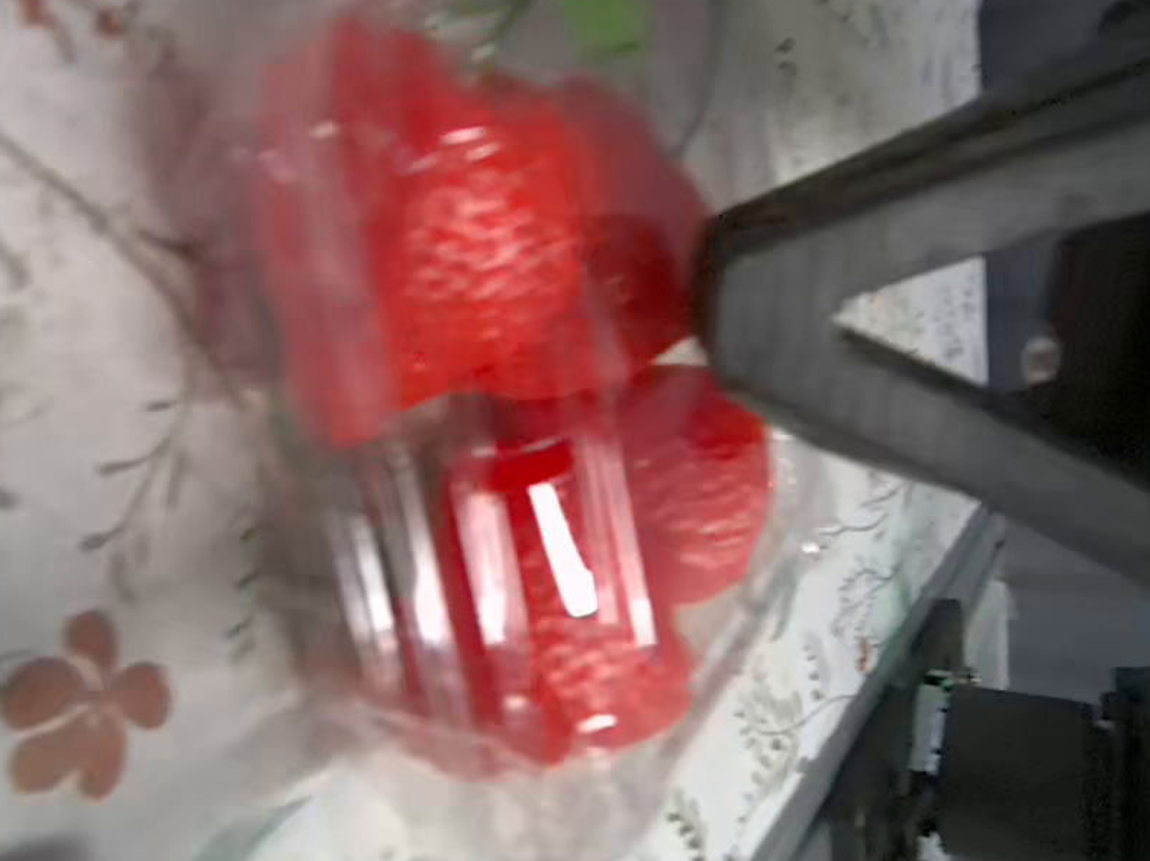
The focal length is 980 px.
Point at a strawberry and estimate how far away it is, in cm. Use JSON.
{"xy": [698, 444], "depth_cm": 12.1}
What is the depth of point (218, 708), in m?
0.113
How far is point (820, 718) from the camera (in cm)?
30.9
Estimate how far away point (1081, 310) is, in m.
0.126
